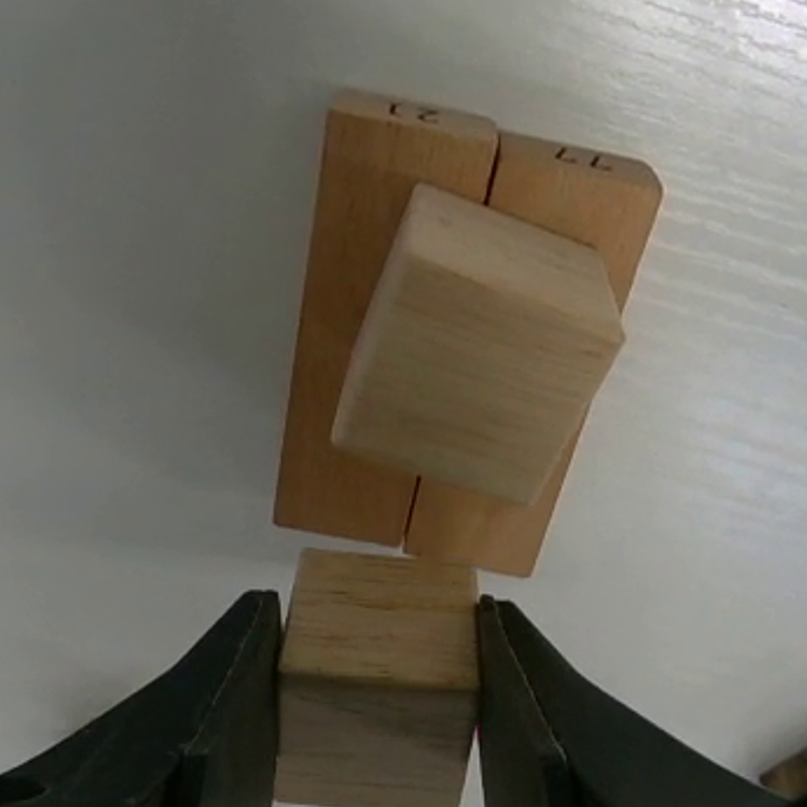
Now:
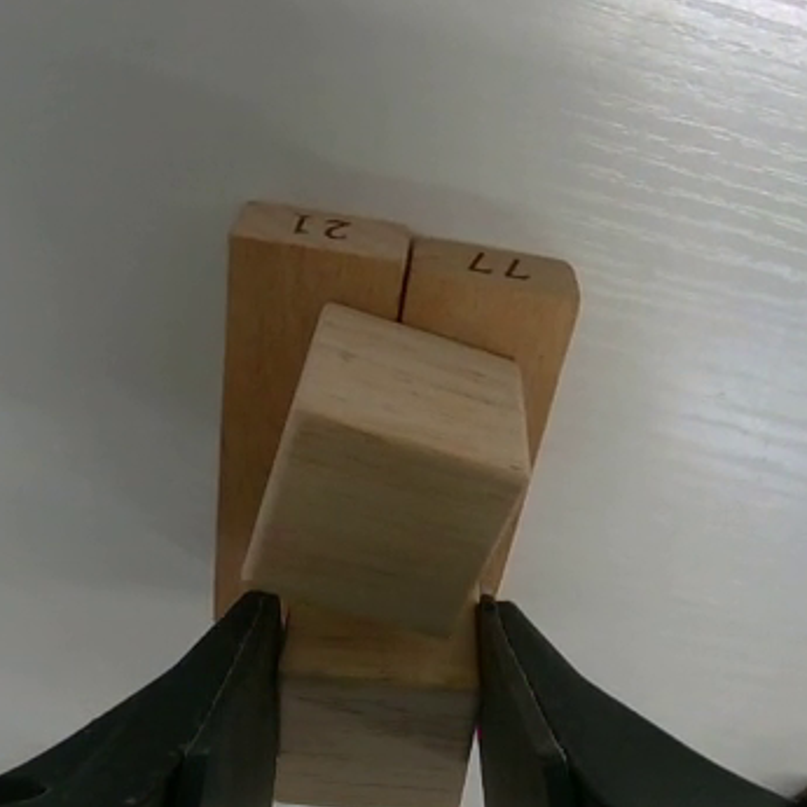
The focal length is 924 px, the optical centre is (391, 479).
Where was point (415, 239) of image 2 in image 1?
[501, 132]
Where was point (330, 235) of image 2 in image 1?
[423, 119]
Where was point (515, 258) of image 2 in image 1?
[597, 154]
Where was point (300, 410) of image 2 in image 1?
[406, 257]
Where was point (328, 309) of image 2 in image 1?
[420, 188]
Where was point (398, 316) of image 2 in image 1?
[486, 201]
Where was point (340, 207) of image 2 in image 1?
[429, 98]
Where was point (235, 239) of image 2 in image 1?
[332, 114]
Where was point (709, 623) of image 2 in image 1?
[758, 551]
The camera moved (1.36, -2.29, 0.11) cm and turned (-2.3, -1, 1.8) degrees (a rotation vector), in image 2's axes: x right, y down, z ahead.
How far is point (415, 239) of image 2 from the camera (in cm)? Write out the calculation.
Match in image 1: (501, 132)
Lens distortion: small
Corrected for the turn = (501, 132) rotated by (2.3, 1, -1.8) degrees = (508, 85)
Disparity in y = 85 - 239 = -154 px
Pixels from centre = 85 - 479 = -394 px
Depth = (focal length * move down - pixels from centre * move ahead) / disparity = (924 * (-2.29) - (-394) * 0.11) / (-154) = (-2115.96 - (-43.34)) / (-154) = -2072.62 / (-154) = 13.5 cm
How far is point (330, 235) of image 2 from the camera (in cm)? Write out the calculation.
Match in image 1: (423, 119)
Lens distortion: small
Corrected for the turn = (423, 119) rotated by (2.3, 1, -1.8) degrees = (428, 74)
Disparity in y = 74 - 235 = -161 px
Pixels from centre = 74 - 479 = -405 px
Depth = (focal length * move down - pixels from centre * move ahead) / disparity = (924 * (-2.29) - (-405) * 0.11) / (-161) = (-2115.96 - (-44.55)) / (-161) = -2071.41 / (-161) = 12.9 cm
